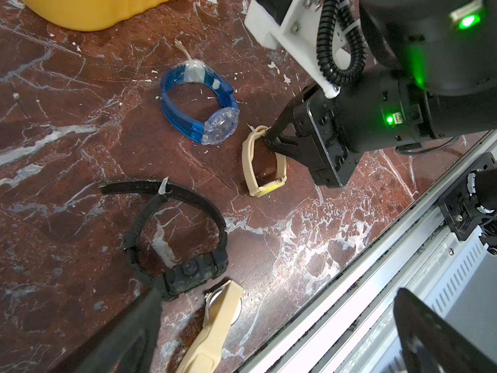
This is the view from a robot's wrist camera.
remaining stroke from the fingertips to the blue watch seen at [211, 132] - 13.4 cm.
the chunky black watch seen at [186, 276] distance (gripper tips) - 8.7 cm.
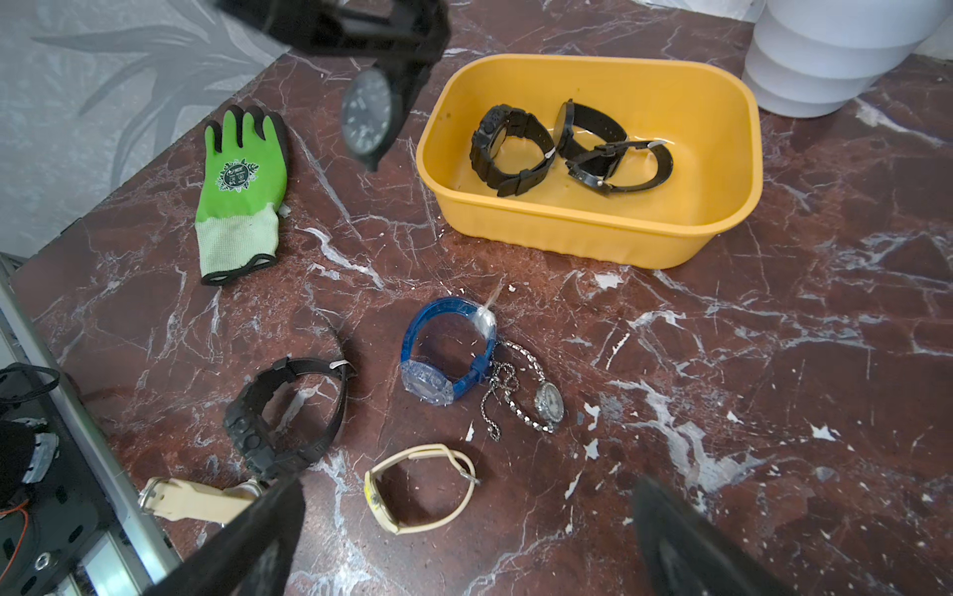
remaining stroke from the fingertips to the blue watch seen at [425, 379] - 11.6 cm.
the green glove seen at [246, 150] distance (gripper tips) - 43.5 cm.
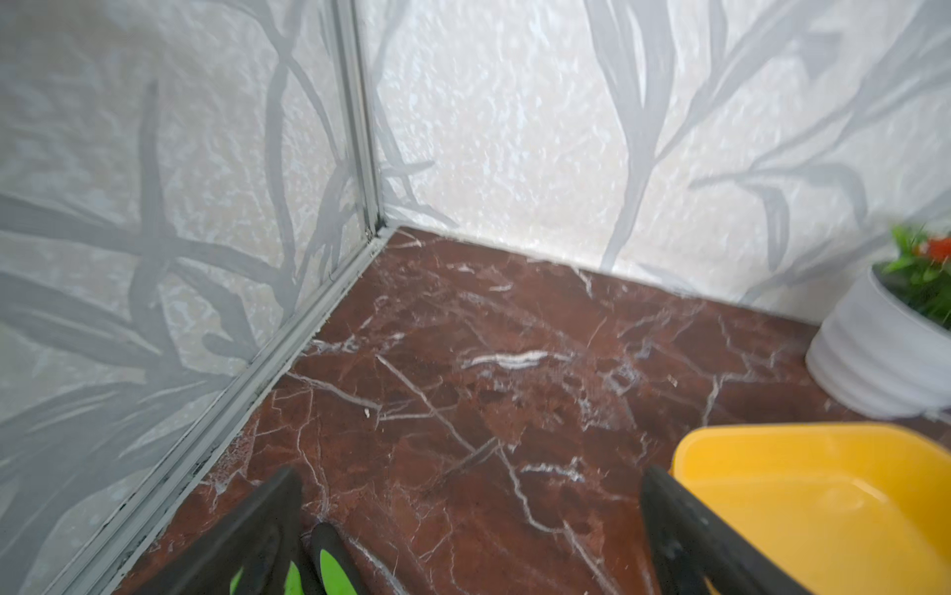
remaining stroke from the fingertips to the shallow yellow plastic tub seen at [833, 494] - 12.2 cm.
